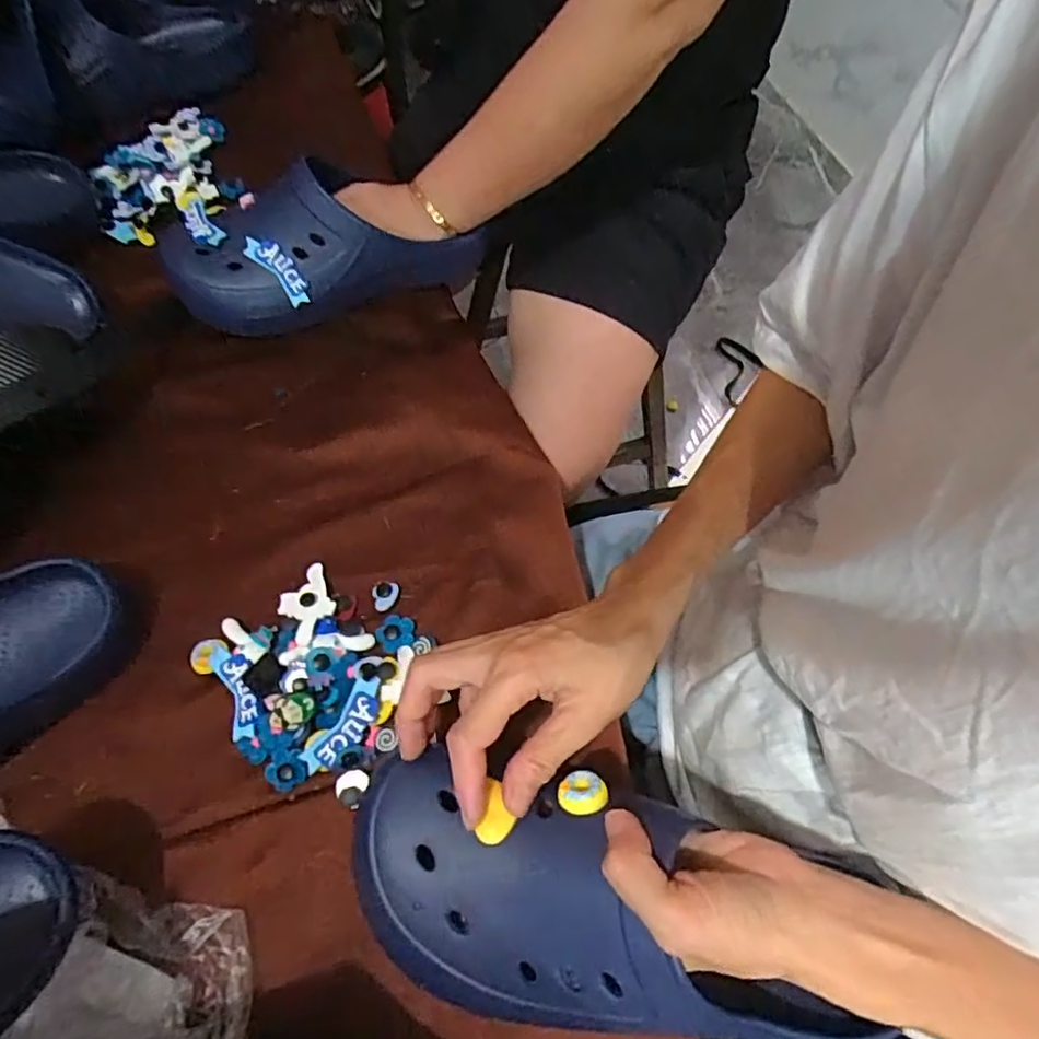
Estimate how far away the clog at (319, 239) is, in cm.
55.0
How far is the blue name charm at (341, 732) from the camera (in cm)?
39.6
